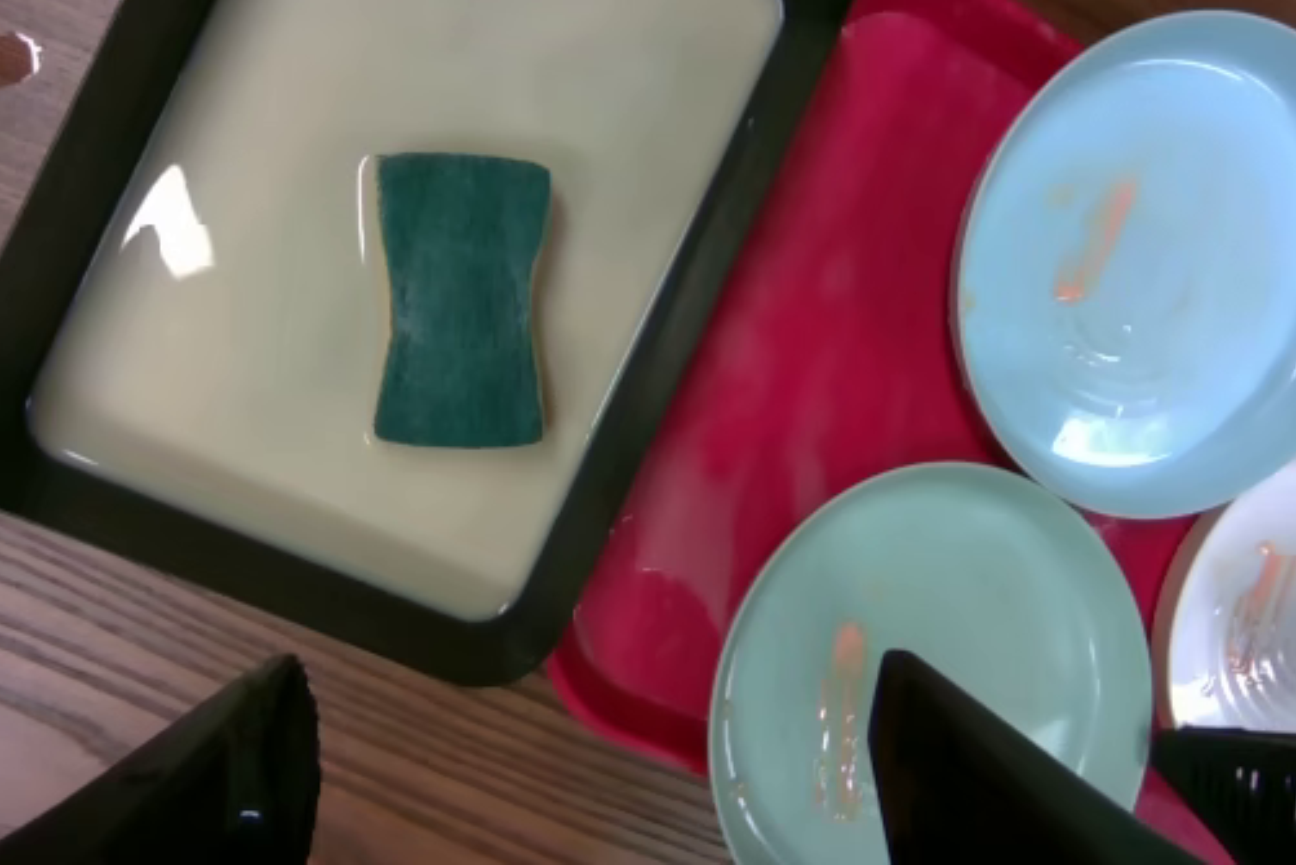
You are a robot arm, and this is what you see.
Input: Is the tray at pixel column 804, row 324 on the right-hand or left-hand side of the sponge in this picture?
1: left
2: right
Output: 2
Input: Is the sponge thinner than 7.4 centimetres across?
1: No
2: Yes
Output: 2
